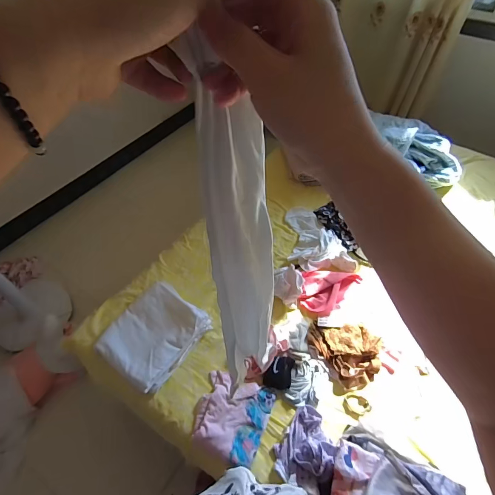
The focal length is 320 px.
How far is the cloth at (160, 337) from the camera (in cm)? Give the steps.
Edge pixels: (184, 299), (120, 374)
True span ≈ 29.3 cm
Span in pixels = √((184 − 120)² + (374 − 299)²) = 99 px
Depth = focal length × true span ÷ span in pixels = 320 × 29.3 ÷ 99 = 94.7 cm
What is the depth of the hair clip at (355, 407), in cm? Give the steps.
Edge pixels: (342, 406), (371, 406)
True span ≈ 7.8 cm
Span in pixels = 371 − 342 = 29 px
Depth = focal length × true span ÷ span in pixels = 320 × 7.8 ÷ 29 = 86.1 cm
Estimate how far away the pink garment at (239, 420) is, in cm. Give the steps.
Edge pixels: (256, 383), (226, 462)
True span ≈ 22.0 cm
Span in pixels = √((256 − 226)² + (462 − 383)²) = 85 px
Depth = focal length × true span ÷ span in pixels = 320 × 22.0 ÷ 85 = 82.8 cm
